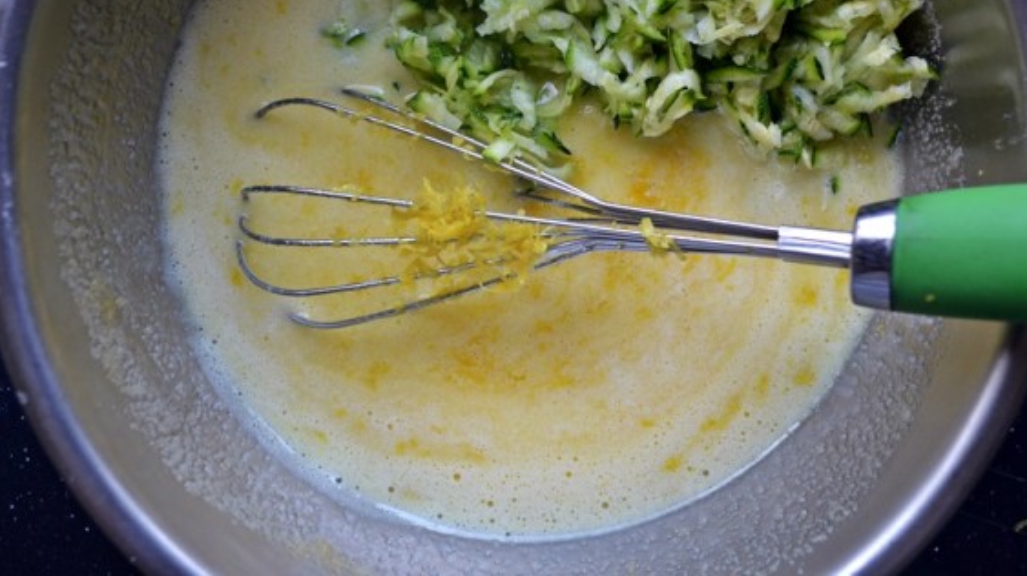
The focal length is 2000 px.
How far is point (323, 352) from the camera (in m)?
0.444
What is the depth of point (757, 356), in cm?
44.1
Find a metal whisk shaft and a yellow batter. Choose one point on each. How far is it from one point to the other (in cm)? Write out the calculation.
Metal whisk shaft: at (555, 230), depth ≈ 43.4 cm
Yellow batter: at (491, 360), depth ≈ 44.1 cm
Gap across the image ≈ 3.2 cm
Depth gap = 44.1 − 43.4 = 0.7 cm
Total distance = √(gap across the image² + depth gap²) = √(3.2² + 0.7²) = 3.3 cm
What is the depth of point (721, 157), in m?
0.441
